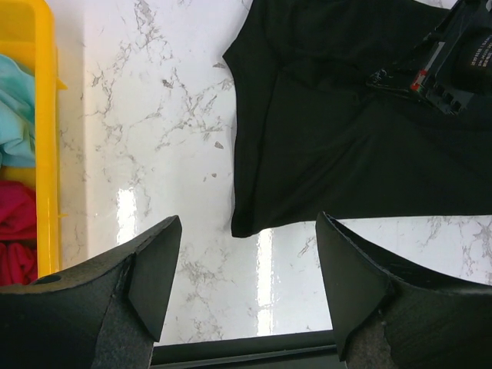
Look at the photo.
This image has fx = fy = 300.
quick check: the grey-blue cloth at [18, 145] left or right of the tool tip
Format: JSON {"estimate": "left"}
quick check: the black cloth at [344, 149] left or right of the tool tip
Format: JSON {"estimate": "right"}
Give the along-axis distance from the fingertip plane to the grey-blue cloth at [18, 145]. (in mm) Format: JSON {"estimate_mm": 111}
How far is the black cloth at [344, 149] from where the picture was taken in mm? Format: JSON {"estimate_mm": 373}
